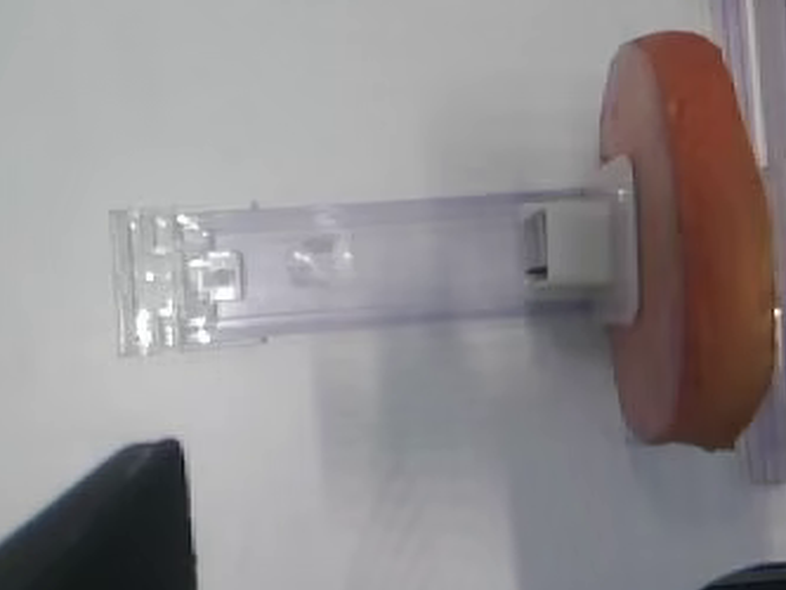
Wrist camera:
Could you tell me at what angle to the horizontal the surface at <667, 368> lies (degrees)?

Around 88 deg.

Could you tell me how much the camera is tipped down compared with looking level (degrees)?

Around 89 deg.

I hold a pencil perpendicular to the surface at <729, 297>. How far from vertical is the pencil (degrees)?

Around 12 deg.

